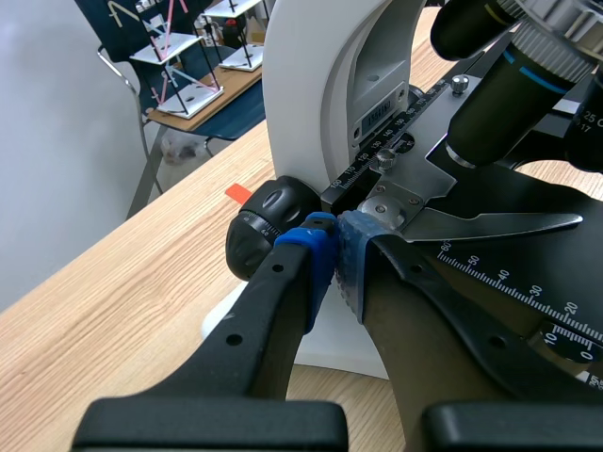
The camera sees the slide clip at (471, 225) at a depth of 12.9 cm.
Between the point at (556, 313) and the slide clip at (471, 225), the distance is 3.7 cm.
The distance between the lens and the point at (396, 423) is 25.9 cm.
Given the point at (322, 109) and the point at (73, 266), the farther one from the lens is the point at (73, 266).
As for the point at (8, 186) and the point at (556, 313), the farther away is the point at (8, 186).
Comparing the point at (122, 191) and the point at (402, 262), the more distant object is the point at (122, 191).
A straight line from the point at (122, 191) to the point at (8, 186) would be 35.9 cm long.
